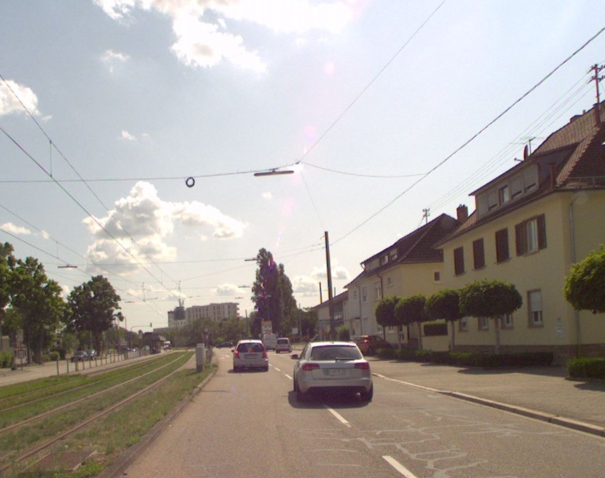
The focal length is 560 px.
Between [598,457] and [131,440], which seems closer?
[598,457]

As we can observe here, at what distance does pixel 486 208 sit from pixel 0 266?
34.2 metres

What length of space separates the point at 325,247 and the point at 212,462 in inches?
1734

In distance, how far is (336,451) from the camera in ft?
24.2

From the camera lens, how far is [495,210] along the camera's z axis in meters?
29.9

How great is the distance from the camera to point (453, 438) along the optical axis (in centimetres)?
831

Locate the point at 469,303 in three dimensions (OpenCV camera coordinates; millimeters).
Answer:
(6605, 2676, 23409)

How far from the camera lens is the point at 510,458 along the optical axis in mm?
6919

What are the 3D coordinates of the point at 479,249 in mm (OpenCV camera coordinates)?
(8844, 709, 30100)

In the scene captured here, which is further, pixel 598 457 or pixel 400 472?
pixel 598 457

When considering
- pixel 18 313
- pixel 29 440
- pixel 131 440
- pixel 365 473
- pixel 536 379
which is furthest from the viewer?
pixel 18 313

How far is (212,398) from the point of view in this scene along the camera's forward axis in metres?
14.2

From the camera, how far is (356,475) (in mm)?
6053

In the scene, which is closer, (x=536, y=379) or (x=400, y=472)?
(x=400, y=472)

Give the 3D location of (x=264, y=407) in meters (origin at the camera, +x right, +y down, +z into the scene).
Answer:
(-0.89, 3.76, 12.25)

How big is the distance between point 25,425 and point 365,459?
7584 mm

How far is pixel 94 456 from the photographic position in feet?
22.5

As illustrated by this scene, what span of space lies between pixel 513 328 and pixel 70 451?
23344mm

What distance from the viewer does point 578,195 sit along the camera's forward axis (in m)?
23.1

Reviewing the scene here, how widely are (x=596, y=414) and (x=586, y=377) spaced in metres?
6.55

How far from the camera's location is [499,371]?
20099 mm

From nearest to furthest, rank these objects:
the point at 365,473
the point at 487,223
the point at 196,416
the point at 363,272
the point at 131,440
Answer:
1. the point at 365,473
2. the point at 131,440
3. the point at 196,416
4. the point at 487,223
5. the point at 363,272

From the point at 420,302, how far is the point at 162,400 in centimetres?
2072
